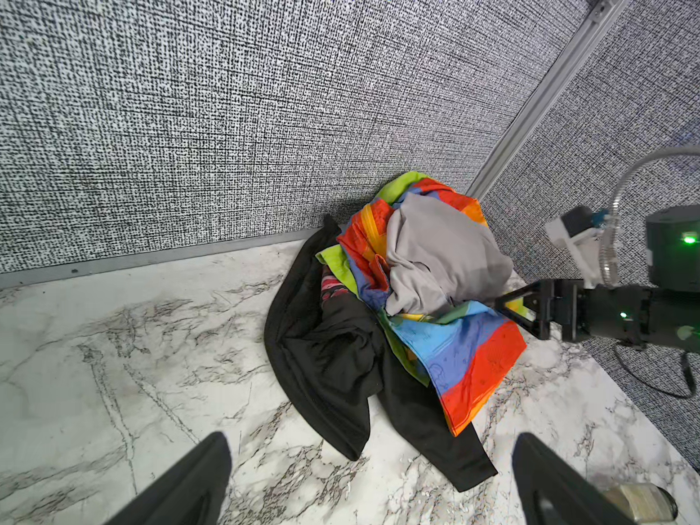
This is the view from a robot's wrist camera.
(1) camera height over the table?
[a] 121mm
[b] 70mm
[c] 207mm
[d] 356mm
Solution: [d] 356mm
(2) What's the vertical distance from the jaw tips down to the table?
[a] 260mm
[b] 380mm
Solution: [a] 260mm
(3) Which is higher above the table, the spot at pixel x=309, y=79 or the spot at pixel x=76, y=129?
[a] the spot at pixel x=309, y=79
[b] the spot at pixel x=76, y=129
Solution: [a] the spot at pixel x=309, y=79
